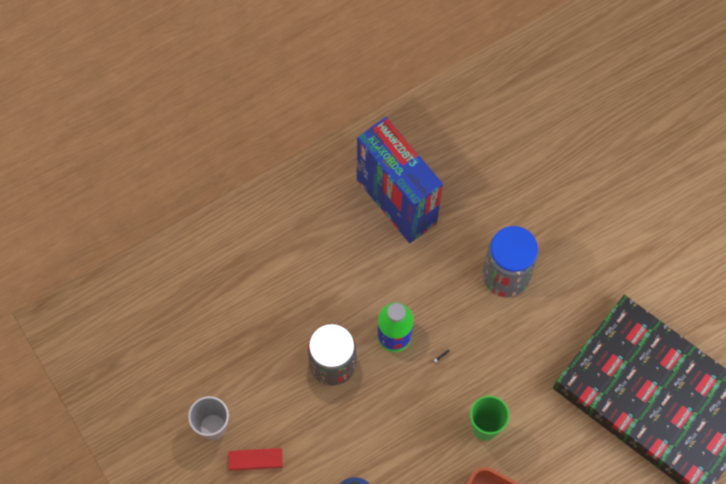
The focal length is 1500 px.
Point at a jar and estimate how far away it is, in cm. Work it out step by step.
Location: (510, 261)
Edge pixels: (487, 254), (533, 269)
Size in pixels = sqrt((533 - 487)^2 + (269 - 254)^2) = 48 px
True size: about 8.3 cm
Depth = focal length * true size / size in pixels = 1500 * 8.3 / 48 = 259.4 cm
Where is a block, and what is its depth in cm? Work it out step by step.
Location: (255, 459)
Edge pixels: (228, 461), (282, 457)
Size in pixels = sqrt((282 - 228)^2 + (461 - 457)^2) = 54 px
True size: about 9.2 cm
Depth = focal length * true size / size in pixels = 1500 * 9.2 / 54 = 255.6 cm
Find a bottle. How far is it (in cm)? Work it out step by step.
Location: (395, 327)
Edge pixels: (378, 326), (411, 328)
Size in pixels = sqrt((411 - 378)^2 + (328 - 326)^2) = 33 px
True size: about 5.7 cm
Depth = focal length * true size / size in pixels = 1500 * 5.7 / 33 = 259.1 cm
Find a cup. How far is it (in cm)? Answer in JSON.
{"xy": [488, 417], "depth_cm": 260.6}
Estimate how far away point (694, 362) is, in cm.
258.9
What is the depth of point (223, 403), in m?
2.530
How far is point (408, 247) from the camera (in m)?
2.716
